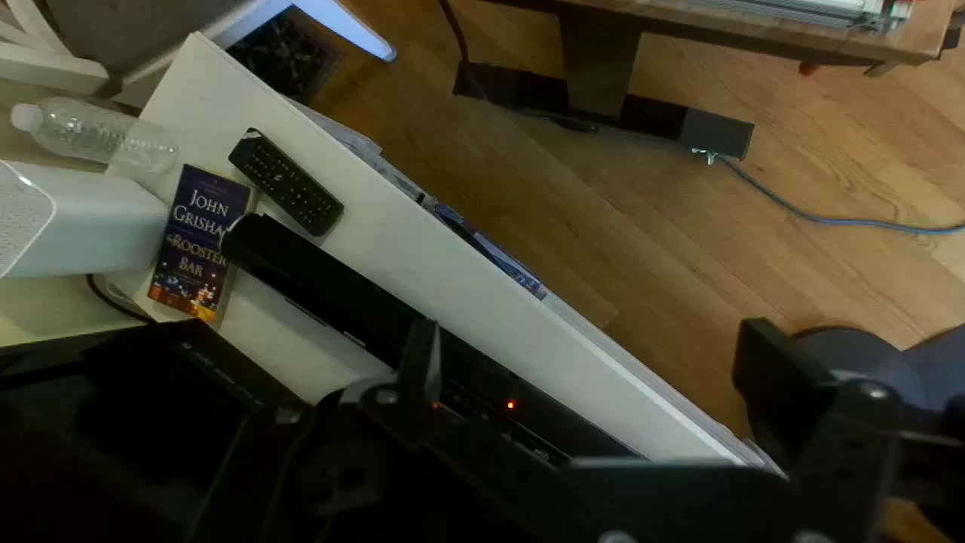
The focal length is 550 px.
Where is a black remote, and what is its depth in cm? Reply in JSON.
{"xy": [256, 157], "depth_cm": 72.6}
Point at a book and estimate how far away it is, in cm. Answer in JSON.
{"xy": [189, 281], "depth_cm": 75.5}
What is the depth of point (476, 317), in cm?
70.6
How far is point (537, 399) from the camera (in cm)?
64.7
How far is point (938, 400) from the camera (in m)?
1.150
